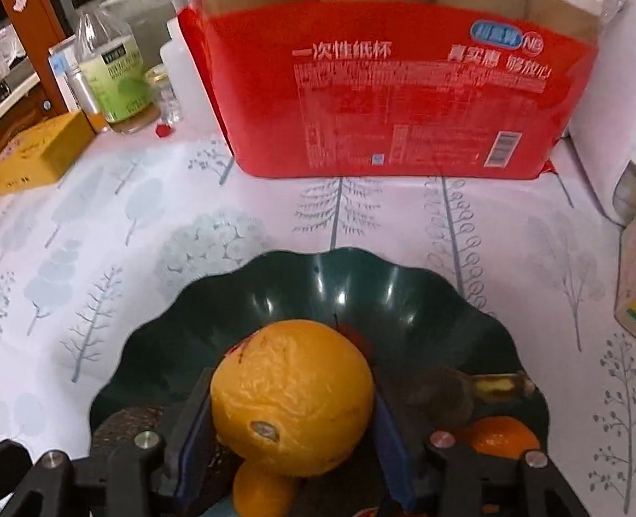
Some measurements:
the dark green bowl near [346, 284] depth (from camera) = 7.2 inches.
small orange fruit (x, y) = [261, 494]
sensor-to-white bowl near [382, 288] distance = Not found.
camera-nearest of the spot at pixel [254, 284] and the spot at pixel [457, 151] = The spot at pixel [254, 284].
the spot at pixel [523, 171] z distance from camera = 9.6 inches.
